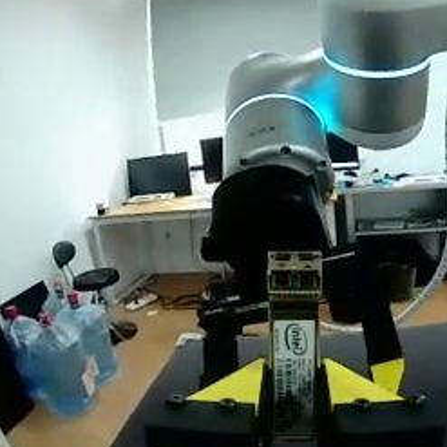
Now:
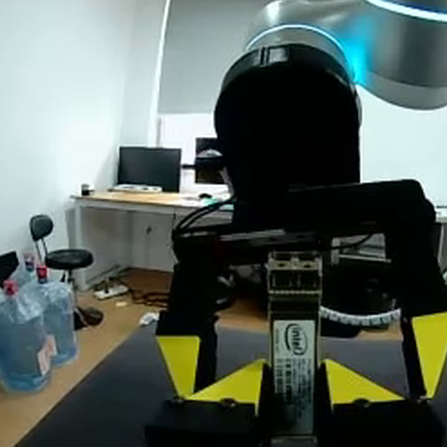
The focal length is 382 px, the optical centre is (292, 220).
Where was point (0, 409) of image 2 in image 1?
[55, 435]
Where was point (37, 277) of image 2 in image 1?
[68, 304]
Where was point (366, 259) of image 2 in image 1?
[384, 233]
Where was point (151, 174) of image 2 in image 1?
[161, 181]
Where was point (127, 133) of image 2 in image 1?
[131, 144]
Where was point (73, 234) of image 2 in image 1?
[95, 253]
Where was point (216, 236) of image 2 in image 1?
[229, 310]
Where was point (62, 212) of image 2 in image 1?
[81, 234]
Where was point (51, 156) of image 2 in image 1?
[61, 183]
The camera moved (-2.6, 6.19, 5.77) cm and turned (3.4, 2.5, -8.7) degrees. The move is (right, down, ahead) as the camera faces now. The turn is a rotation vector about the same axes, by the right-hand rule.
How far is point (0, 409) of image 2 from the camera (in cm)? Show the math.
Match in image 1: (55, 435)
Lens distortion: too large to triangulate
Depth: about 111.6 cm
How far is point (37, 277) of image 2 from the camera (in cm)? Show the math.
Match in image 1: (68, 304)
Lens distortion: too large to triangulate
Depth: about 156.6 cm
